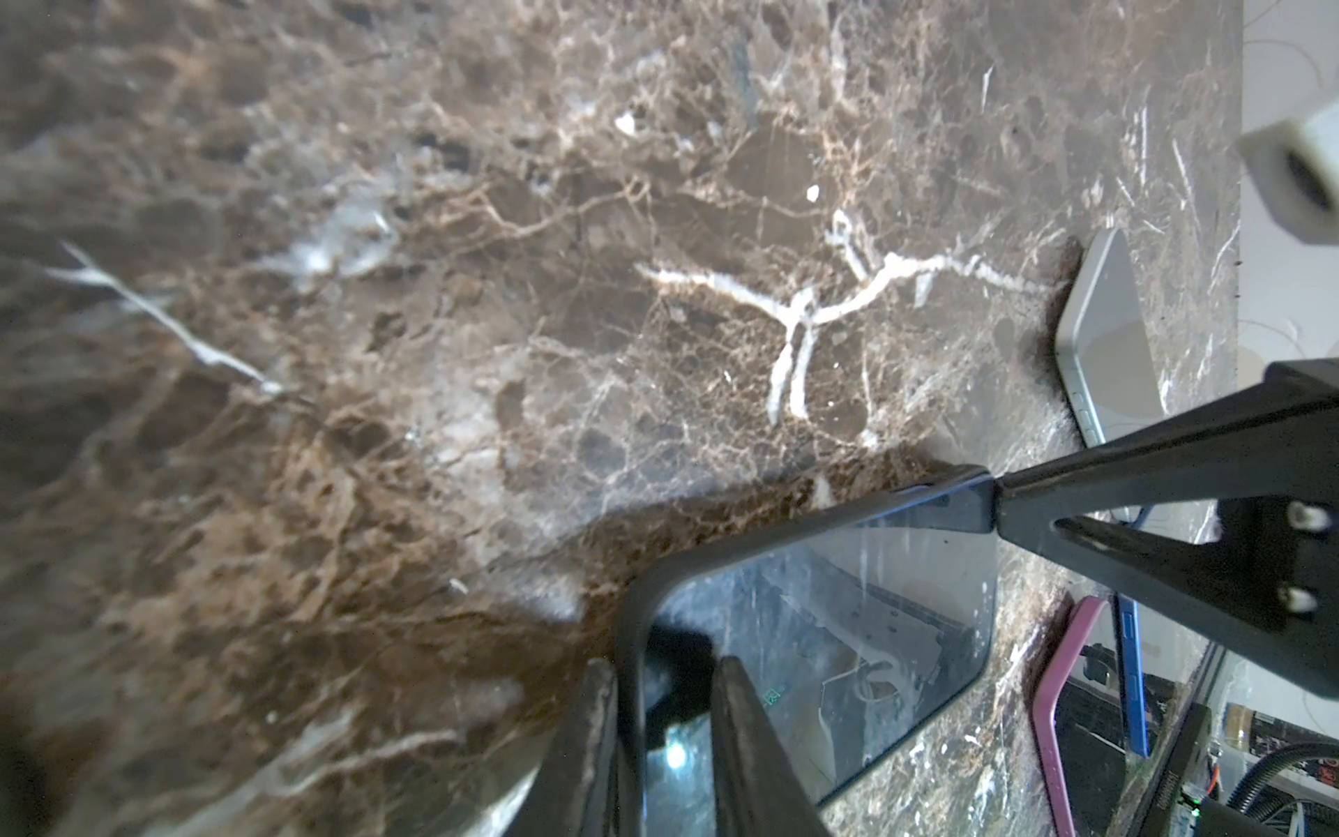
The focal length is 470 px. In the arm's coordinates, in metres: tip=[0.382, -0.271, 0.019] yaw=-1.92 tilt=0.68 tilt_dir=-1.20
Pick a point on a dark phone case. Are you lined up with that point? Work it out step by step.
Dark phone case: at (969, 510)
Where the gripper would land if lowered straight down: (658, 689)
Offset right in the picture ~ 0.114 m
Offset up in the picture ~ 0.020 m
Picture right, in the arm's axes = (cos(yaw), sin(yaw)) = (cos(-1.92), sin(-1.92)) = (-0.342, -0.940)
Picture up, in the arm's axes = (-sin(yaw), cos(yaw)) = (0.940, -0.342)
Move = offset right * picture right + offset up * picture up = 0.114 * (-0.342, -0.940) + 0.020 * (0.940, -0.342) = (-0.020, -0.114) m
New position = tip + move = (0.382, -0.271) + (-0.020, -0.114) = (0.362, -0.385) m
Length of the move = sqrt((-0.020)**2 + (-0.114)**2) = 0.116 m
Lined up (within 0.02 m)? 0.116 >= 0.02, so no
